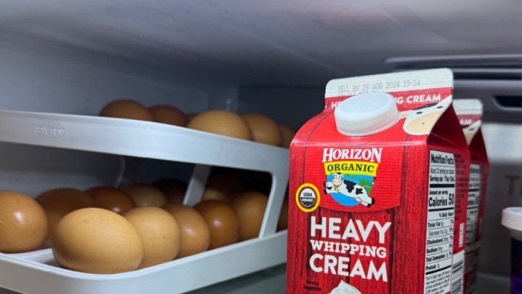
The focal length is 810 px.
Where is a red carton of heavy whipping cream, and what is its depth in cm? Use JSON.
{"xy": [379, 217], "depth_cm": 42.3}
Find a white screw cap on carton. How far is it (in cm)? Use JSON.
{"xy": [366, 114], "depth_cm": 42.6}
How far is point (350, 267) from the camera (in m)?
0.432
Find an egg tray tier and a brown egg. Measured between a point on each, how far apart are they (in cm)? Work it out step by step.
Egg tray tier: at (109, 287), depth ≈ 46.1 cm
Brown egg: at (96, 242), depth ≈ 46.7 cm
Difference across the image ≈ 2.7 cm
Depth difference = 46.7 - 46.1 = 0.6 cm
Straight-line distance = √(difference across the image² + depth difference²) = √(2.7² + 0.6²) = 2.8 cm
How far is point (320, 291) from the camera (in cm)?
44.3
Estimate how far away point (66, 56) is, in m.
0.636
